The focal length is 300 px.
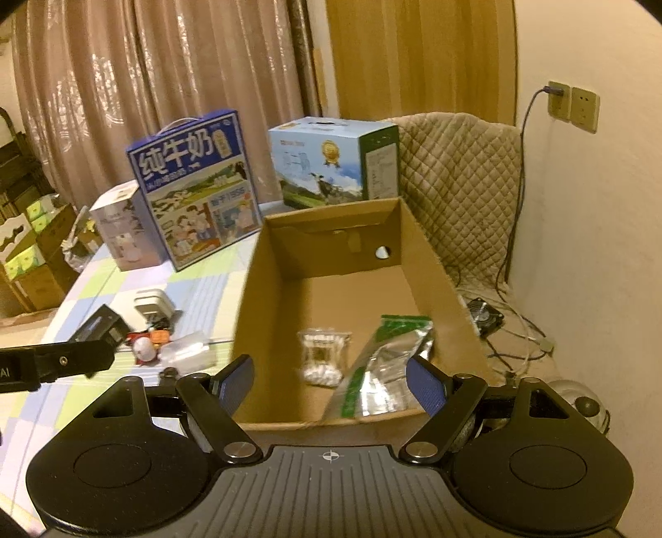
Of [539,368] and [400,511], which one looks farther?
[539,368]

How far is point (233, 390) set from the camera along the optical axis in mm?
101

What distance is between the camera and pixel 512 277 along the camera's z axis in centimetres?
88.7

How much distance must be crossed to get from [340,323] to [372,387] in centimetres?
15.1

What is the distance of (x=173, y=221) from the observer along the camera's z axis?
21.69 inches

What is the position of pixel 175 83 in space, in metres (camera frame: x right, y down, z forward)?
(-0.787, -1.040, 1.193)

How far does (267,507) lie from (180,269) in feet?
2.134

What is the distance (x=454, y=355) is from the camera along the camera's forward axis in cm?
29.6

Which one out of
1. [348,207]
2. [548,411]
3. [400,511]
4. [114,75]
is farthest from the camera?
[114,75]

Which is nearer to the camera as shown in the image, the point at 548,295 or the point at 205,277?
the point at 205,277

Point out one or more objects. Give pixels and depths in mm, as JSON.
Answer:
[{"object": "cardboard box", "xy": [430, 265], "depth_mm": 354}, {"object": "green strip", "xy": [389, 364], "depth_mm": 327}]

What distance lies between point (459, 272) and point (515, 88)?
1.904ft

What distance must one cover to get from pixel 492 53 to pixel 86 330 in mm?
1111

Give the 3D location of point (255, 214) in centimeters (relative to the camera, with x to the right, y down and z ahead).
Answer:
(-16.4, -16.0, 65.9)

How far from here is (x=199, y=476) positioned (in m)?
0.047

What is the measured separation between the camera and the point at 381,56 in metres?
0.573

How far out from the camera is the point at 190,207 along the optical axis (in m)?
0.558

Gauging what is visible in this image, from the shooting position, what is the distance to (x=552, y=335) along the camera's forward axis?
692 mm
